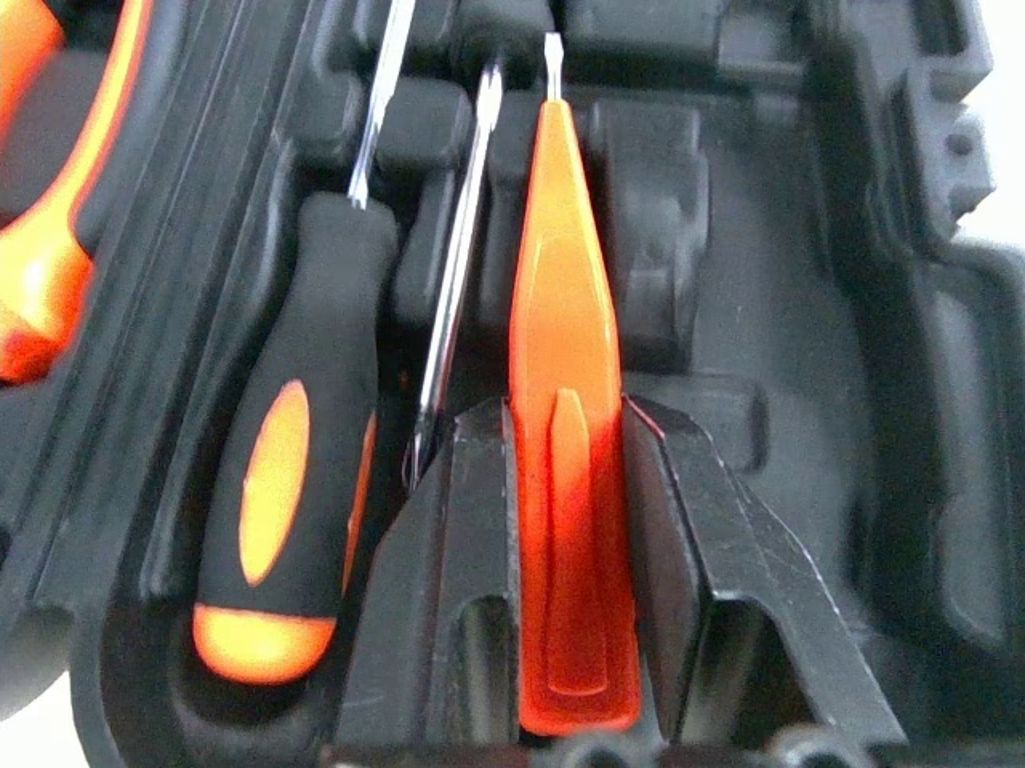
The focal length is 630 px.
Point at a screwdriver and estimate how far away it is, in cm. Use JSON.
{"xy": [578, 640], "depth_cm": 8.2}
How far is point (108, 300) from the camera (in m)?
0.096
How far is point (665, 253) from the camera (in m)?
0.107
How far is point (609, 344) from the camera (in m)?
0.092
